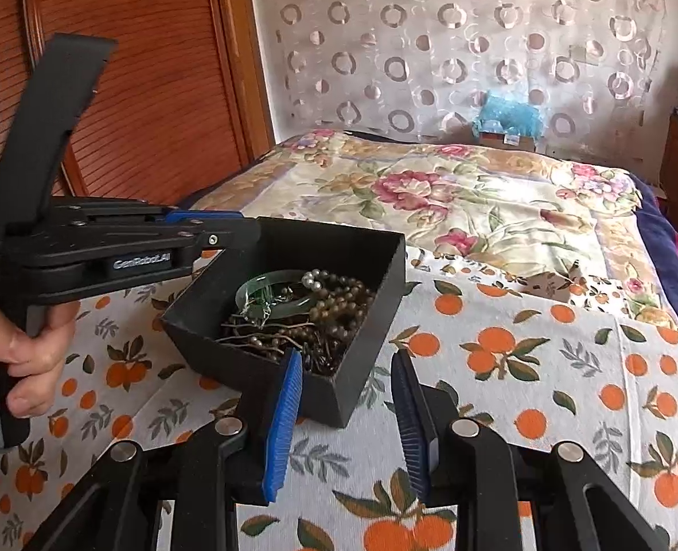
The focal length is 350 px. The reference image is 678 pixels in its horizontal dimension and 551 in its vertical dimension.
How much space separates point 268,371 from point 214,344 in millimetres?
36

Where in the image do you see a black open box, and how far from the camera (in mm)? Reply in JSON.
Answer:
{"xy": [371, 311], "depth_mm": 196}

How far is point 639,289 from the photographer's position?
0.579 meters

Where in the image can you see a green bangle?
(274, 288)

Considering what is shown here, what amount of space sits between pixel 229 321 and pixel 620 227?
40.72 inches

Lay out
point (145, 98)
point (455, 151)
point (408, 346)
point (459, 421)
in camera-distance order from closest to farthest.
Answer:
point (459, 421), point (408, 346), point (145, 98), point (455, 151)

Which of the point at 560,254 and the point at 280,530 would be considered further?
the point at 560,254

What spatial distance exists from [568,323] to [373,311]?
6.12 inches

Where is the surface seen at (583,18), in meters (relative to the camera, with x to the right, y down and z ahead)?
(1.213, -1.285, 1.079)

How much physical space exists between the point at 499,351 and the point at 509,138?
1.664 metres

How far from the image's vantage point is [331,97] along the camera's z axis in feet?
6.531

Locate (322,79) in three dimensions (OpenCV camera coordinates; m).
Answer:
(-0.105, -1.198, 1.926)

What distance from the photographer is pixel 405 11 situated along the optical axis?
1.485m

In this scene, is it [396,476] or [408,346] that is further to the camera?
[408,346]

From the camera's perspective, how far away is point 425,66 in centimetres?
165.4

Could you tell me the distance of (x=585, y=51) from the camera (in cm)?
119.1

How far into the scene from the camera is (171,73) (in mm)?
906

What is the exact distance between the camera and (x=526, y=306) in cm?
24.5

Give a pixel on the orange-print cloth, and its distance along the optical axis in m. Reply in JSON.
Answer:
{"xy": [549, 380], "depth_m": 0.196}

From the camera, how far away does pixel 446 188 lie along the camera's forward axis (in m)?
1.024

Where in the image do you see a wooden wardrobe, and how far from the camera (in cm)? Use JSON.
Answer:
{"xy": [119, 59], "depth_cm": 71.8}
